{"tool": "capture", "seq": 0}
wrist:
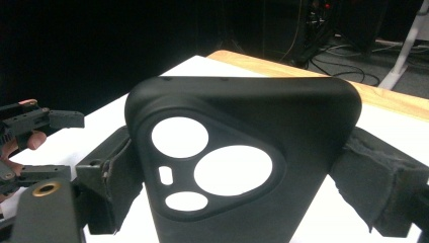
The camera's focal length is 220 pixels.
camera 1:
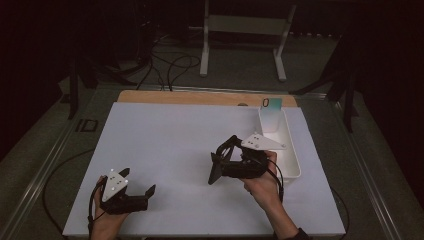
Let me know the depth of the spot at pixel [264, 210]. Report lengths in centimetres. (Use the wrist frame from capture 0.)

9.4

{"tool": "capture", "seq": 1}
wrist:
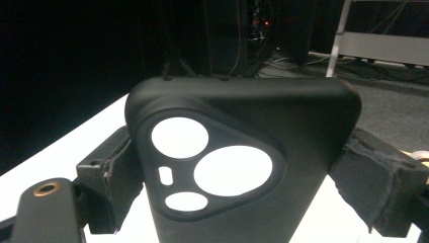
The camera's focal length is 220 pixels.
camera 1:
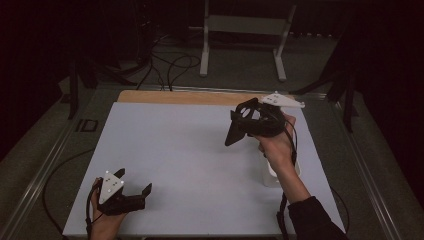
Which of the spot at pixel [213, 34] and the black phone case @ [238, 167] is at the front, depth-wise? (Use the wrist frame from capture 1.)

black phone case @ [238, 167]

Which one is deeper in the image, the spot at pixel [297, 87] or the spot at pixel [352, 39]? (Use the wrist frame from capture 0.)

spot at pixel [352, 39]

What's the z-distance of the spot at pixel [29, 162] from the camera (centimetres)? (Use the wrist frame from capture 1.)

44.3

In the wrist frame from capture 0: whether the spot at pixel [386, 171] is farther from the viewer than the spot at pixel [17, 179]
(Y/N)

N

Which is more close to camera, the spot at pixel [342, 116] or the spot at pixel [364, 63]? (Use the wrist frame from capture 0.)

spot at pixel [342, 116]

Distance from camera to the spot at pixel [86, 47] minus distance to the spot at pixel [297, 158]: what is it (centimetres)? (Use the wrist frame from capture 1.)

97.9

